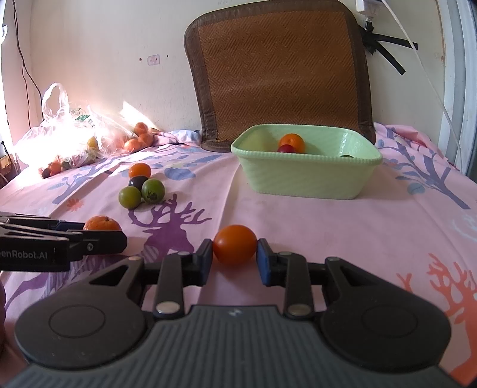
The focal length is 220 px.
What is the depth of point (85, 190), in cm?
29.5
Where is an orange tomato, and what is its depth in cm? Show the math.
Pixel: (234, 245)
Opposite edges: (234, 224), (234, 264)
Apparent size = 264 − 224 = 40 px
Actual size ≈ 2.7 cm
Distance = focal length × actual size / apparent size = 220 × 2.7 / 40 = 14.8 cm
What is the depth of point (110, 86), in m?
0.498
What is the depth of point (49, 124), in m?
0.391
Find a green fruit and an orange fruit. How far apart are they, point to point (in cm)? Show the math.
Green fruit: at (153, 189), depth ≈ 24.4 cm
Orange fruit: at (292, 139), depth ≈ 32.8 cm
Gap across the image ≈ 19.8 cm
Depth gap = 32.8 − 24.4 = 8.4 cm
Straight-line distance = √(gap across the image² + depth gap²) = √(19.8² + 8.4²) = 21.5 cm
